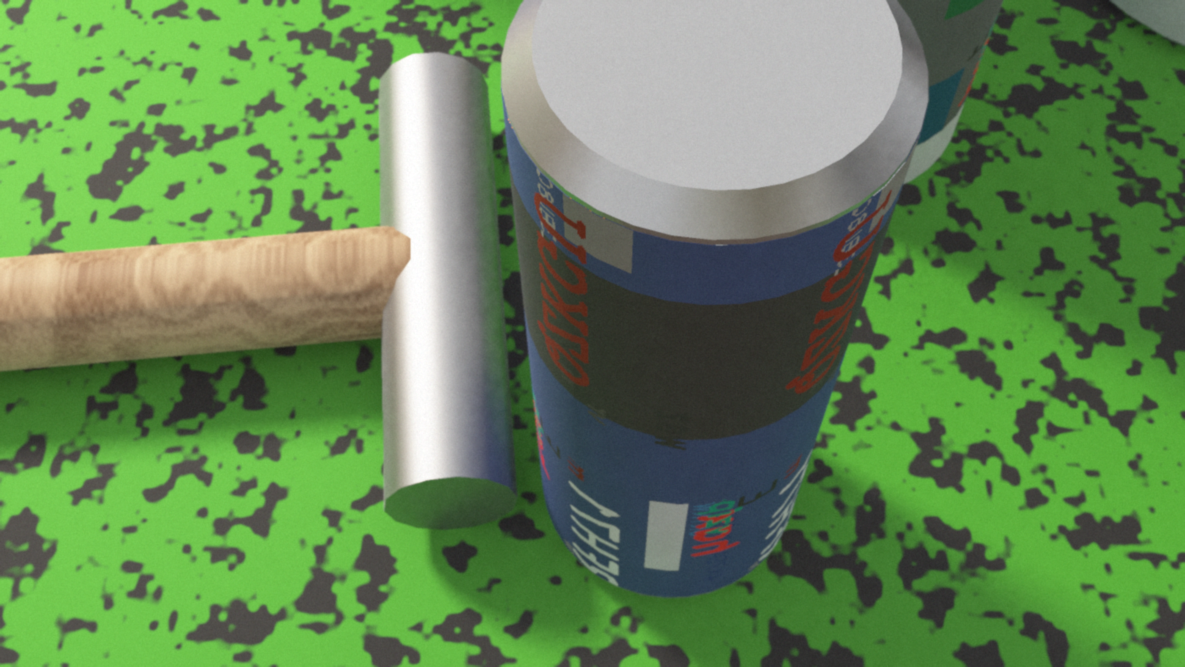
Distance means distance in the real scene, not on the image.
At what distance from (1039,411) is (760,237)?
0.158 metres

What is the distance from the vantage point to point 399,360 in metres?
0.255

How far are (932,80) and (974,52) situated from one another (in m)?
0.013

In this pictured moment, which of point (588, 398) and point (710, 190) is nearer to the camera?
point (710, 190)

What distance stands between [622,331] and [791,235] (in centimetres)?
3.0

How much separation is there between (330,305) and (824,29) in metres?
0.145

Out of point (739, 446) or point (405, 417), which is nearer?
point (739, 446)

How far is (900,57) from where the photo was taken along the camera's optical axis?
5.89 inches

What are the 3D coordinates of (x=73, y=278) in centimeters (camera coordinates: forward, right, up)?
(26.4, -11.1, 1.2)

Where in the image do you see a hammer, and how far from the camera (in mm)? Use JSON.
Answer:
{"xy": [333, 297], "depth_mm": 265}

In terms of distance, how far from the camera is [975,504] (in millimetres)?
264

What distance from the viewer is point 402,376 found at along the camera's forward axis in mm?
253

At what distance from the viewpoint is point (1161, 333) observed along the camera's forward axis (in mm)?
285

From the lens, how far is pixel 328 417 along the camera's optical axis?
275 millimetres

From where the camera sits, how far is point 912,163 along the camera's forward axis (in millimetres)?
301

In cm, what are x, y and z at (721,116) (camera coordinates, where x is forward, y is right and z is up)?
(14.5, 1.5, 2.5)

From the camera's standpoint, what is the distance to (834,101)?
146mm

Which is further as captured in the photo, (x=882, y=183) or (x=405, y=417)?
(x=405, y=417)
